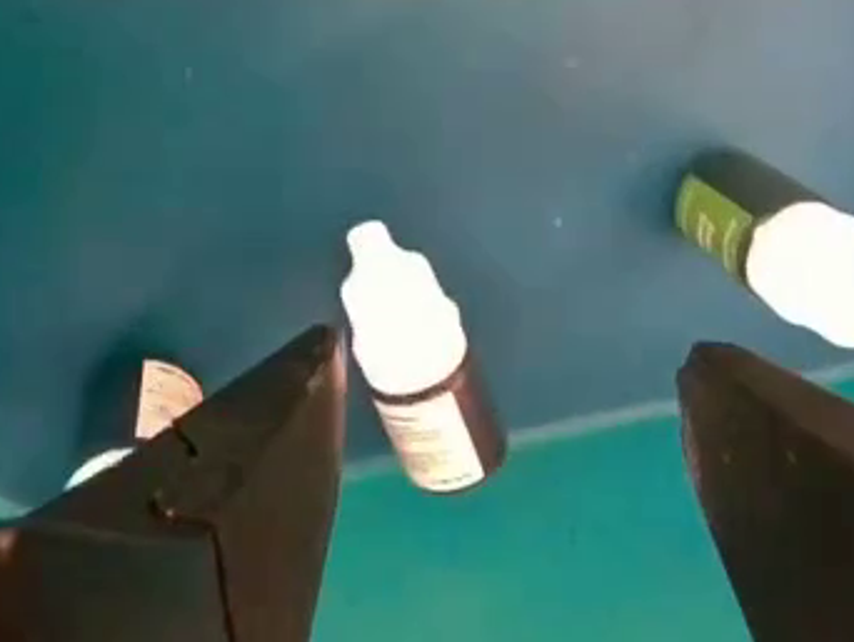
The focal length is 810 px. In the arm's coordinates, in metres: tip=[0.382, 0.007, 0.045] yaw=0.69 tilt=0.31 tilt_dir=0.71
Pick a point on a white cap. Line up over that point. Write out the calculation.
White cap: pixel (413, 368)
Spot straight below the gripper: (446, 272)
Error right in the image ~ -0.012 m
Error up in the image ~ -0.007 m
Image right, in the arm's axes = (cos(yaw), sin(yaw)) = (cos(0.69), sin(0.69)) = (0.771, 0.637)
Image up, in the arm's axes = (-sin(yaw), cos(yaw)) = (-0.637, 0.771)
Move = error right * image right + error up * image up = -0.012 * (0.771, 0.637) + (-0.007) * (-0.637, 0.771) = (-0.005, -0.013) m
Goal = tip + move = (0.382, 0.007) + (-0.005, -0.013) = (0.377, -0.006) m
Length of the move = sqrt((-0.005)**2 + (-0.013)**2) = 0.014 m
Lined up before moving (within 0.02 m)? 0.014 < 0.02, so yes
